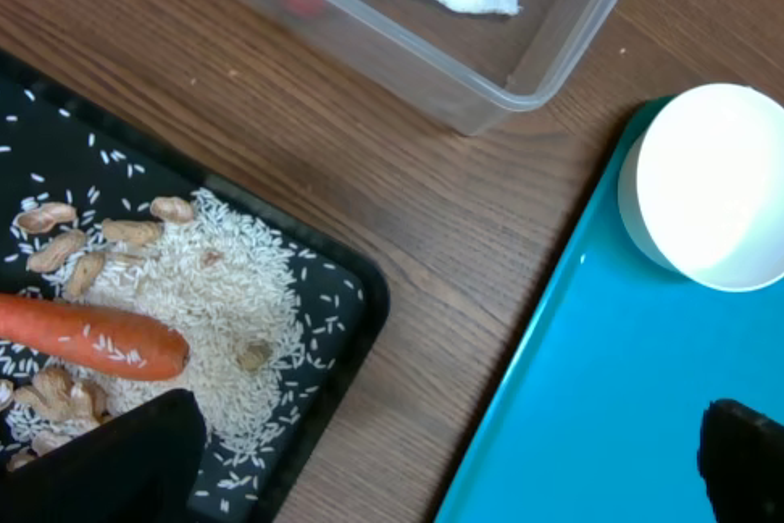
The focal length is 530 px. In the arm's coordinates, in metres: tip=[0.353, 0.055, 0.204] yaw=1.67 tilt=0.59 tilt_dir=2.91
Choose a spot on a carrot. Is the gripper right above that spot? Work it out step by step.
Carrot: at (66, 330)
Going straight down, the gripper lands at: (373, 326)
Offset right in the image ≈ -0.149 m
Offset up in the image ≈ 0.000 m
Image right, in the arm's axes = (cos(yaw), sin(yaw)) = (cos(1.67), sin(1.67)) = (-0.099, 0.995)
Image up, in the arm's axes = (-sin(yaw), cos(yaw)) = (-0.995, -0.099)
Move = offset right · image right + offset up · image up = -0.149 · (-0.099, 0.995) + 0.000 · (-0.995, -0.099) = (0.015, -0.148) m
New position = tip + move = (0.353, 0.055) + (0.015, -0.148) = (0.368, -0.093) m
Length of the move = √(0.015² + (-0.148)²) = 0.149 m
Lined up (within 0.02 m)? 0.149 ≥ 0.02, so no
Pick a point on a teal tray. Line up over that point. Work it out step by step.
Teal tray: at (642, 346)
Going straight down, the gripper lands at: (373, 326)
Offset right in the image ≈ 0.170 m
Offset up in the image ≈ -0.014 m
Image right, in the arm's axes = (cos(yaw), sin(yaw)) = (cos(1.67), sin(1.67)) = (-0.099, 0.995)
Image up, in the arm's axes = (-sin(yaw), cos(yaw)) = (-0.995, -0.099)
Move = offset right · image right + offset up · image up = 0.170 · (-0.099, 0.995) + (-0.014) · (-0.995, -0.099) = (-0.003, 0.171) m
New position = tip + move = (0.353, 0.055) + (-0.003, 0.171) = (0.350, 0.226) m
Length of the move = √((-0.003)² + 0.171²) = 0.171 m
Lined up already (within 0.02 m)? 0.171 ≥ 0.02, so no
